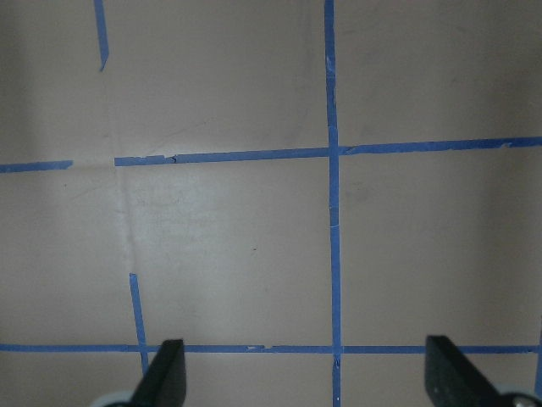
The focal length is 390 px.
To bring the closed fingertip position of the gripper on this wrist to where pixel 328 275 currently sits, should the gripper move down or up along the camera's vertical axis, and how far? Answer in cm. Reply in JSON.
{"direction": "down", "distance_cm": 2.6}

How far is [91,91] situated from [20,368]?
0.384 metres

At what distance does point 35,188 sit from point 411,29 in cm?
45.8

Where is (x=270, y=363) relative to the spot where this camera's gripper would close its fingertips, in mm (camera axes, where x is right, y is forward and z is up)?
(-14, 330, -141)

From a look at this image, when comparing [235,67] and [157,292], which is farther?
[157,292]

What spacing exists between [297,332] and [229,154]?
0.228m

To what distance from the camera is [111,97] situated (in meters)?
0.440

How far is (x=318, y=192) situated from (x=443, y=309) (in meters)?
0.198

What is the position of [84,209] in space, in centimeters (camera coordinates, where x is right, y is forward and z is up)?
(-22.5, 47.1, -0.6)

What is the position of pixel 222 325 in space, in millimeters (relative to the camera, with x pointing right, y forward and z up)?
(-62, 486, -150)

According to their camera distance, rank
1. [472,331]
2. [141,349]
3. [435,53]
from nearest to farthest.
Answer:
[435,53] < [472,331] < [141,349]

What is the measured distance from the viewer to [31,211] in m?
0.478

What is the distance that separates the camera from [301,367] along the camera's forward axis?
48.7 cm

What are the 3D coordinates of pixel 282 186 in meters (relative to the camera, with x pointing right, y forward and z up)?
(0.011, 0.442, 0.020)

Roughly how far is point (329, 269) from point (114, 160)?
10.97 inches

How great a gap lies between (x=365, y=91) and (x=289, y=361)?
1.082 feet

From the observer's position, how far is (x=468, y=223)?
43.1 centimetres

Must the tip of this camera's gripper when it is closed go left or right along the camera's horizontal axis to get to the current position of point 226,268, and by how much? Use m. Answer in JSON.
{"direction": "left", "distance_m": 0.067}

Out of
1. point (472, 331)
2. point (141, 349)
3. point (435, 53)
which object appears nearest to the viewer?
point (435, 53)

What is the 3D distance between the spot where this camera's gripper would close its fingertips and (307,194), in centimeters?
29.1

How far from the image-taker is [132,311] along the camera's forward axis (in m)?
0.494

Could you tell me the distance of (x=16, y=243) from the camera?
0.490 m

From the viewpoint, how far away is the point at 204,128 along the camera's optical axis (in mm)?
437

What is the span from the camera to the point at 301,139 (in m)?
0.429

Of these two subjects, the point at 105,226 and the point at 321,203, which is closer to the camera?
the point at 321,203

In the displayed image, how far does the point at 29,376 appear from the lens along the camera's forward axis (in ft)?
1.738
